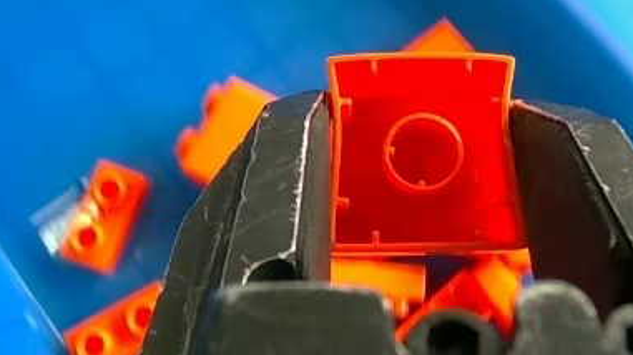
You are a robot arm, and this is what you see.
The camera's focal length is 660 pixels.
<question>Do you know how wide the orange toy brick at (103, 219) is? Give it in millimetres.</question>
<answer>17 millimetres.</answer>
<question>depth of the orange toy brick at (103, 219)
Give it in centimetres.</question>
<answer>19.3 centimetres.</answer>
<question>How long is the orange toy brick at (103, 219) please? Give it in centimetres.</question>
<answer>3.0 centimetres.</answer>
